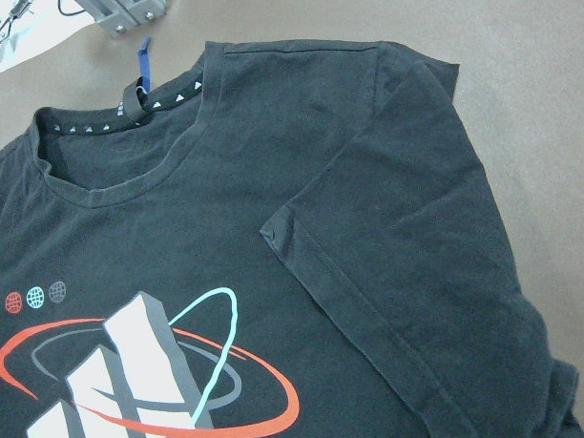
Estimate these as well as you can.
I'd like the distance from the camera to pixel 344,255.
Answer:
approximately 27.5 centimeters
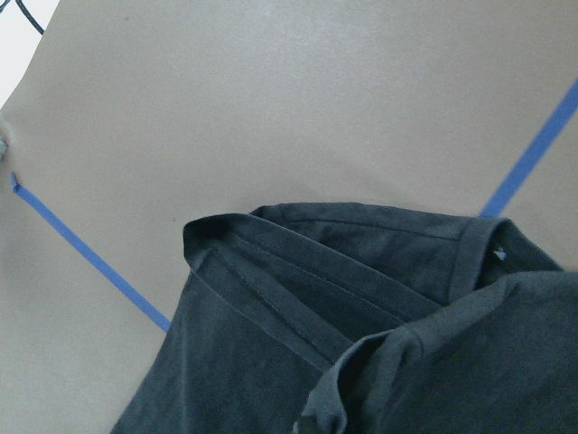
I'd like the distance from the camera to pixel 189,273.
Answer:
approximately 32.6 centimeters
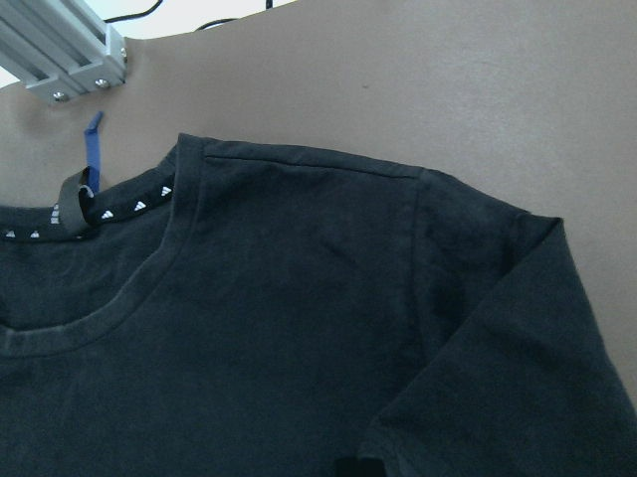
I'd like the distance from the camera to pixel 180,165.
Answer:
approximately 26.9 centimeters
